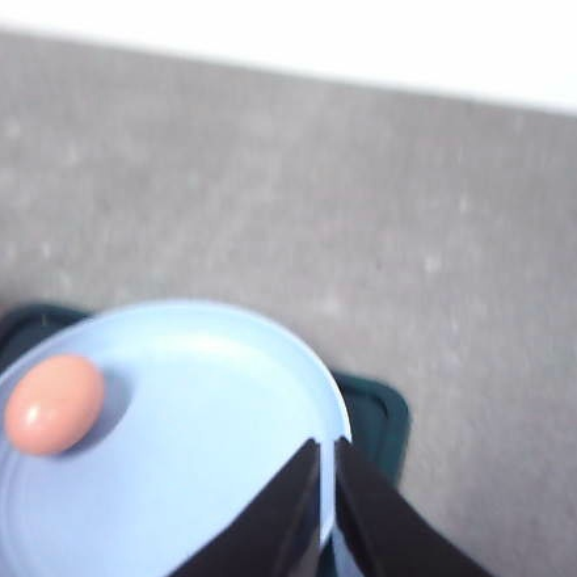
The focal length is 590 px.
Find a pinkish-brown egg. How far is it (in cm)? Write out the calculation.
Position in the image: (55, 403)
Opposite edges: (24, 375), (83, 435)
Apparent span = √((83 - 24)² + (435 - 375)²) = 84 px
Real span ≈ 4.4 cm
Depth = focal length × real span / apparent span = 590 × 4.4 / 84 = 30.9 cm
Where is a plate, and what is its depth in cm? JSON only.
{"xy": [70, 534], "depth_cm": 29.2}
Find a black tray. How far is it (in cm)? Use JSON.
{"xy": [379, 413], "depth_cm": 35.1}
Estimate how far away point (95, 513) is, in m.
0.300
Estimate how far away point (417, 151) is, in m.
0.563
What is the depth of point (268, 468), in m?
0.319
